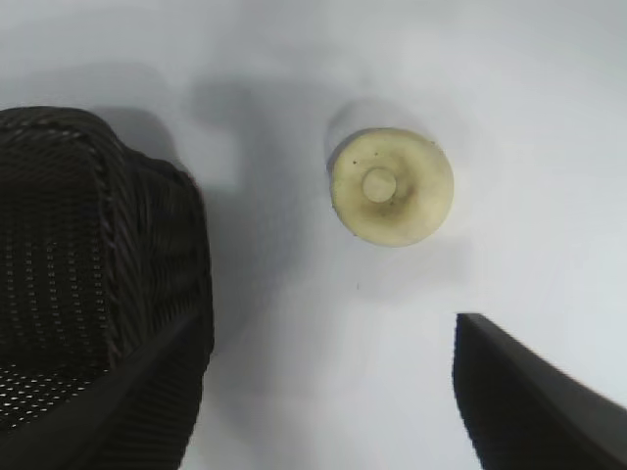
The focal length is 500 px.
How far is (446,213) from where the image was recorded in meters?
0.248

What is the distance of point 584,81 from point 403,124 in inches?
3.55

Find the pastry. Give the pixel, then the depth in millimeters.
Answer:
(392, 187), 253 millimeters

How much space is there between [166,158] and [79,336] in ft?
0.465

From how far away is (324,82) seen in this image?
29.7 centimetres

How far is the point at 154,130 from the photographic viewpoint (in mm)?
338

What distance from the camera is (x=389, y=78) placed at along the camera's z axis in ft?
0.929

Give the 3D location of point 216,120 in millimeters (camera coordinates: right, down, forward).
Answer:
(-65, -66, 322)

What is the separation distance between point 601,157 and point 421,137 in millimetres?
86

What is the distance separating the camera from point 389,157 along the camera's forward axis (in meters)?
0.253

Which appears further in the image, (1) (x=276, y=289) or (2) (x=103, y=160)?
(1) (x=276, y=289)

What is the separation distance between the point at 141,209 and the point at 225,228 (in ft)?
0.327

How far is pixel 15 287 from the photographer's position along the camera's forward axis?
37.5 centimetres

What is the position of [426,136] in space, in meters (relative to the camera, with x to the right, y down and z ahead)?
(0.060, -0.048, 0.276)

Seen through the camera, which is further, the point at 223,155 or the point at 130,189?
the point at 223,155

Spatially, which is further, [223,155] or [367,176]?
[223,155]

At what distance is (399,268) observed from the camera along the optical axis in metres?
0.282

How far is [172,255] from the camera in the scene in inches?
10.43
